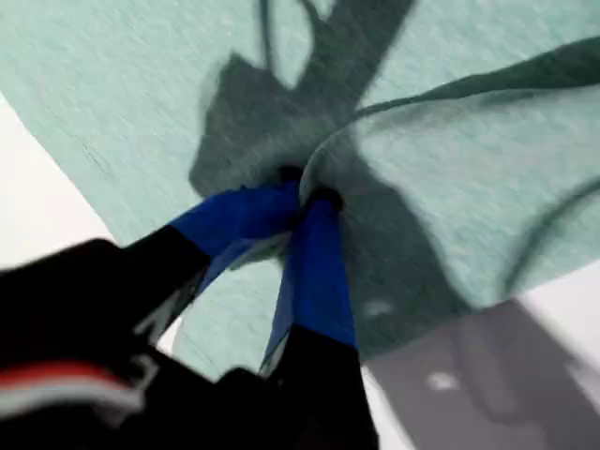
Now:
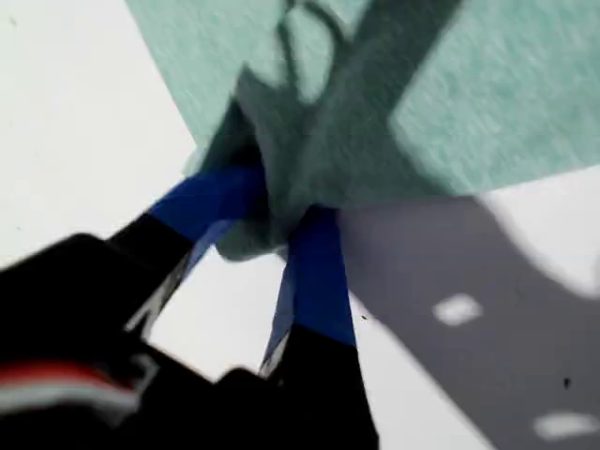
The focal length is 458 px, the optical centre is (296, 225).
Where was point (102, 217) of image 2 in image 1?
[43, 245]
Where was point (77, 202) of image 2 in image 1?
[21, 233]
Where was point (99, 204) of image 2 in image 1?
[40, 236]
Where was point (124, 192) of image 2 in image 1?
[60, 226]
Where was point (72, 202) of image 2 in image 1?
[17, 234]
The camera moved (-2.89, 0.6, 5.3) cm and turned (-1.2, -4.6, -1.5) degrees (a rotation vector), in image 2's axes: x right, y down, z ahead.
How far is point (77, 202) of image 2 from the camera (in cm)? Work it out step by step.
In image 1: (21, 233)
Lens distortion: small
Without the rotation = (21, 233) rotated by (1.2, 4.6, 1.5) degrees = (69, 217)
Disparity in y = 217 − 202 = 15 px
Pixels from centre = 217 − 225 = -8 px
Depth = (focal length × move down − pixels from centre × move ahead) ÷ disparity = (458 × 0.6 − (-8) × 5.3) ÷ 15 = (274.8 − (-42.4)) ÷ 15 = 317.2 ÷ 15 = 21.1 cm
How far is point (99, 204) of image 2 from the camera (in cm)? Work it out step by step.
In image 1: (40, 236)
Lens distortion: small
Without the rotation = (40, 236) rotated by (1.2, 4.6, 1.5) degrees = (86, 220)
Disparity in y = 220 − 204 = 16 px
Pixels from centre = 220 − 225 = -5 px
Depth = (focal length × move down − pixels from centre × move ahead) ÷ disparity = (458 × 0.6 − (-5) × 5.3) ÷ 16 = (274.8 − (-26.5)) ÷ 16 = 301.3 ÷ 16 = 18.8 cm
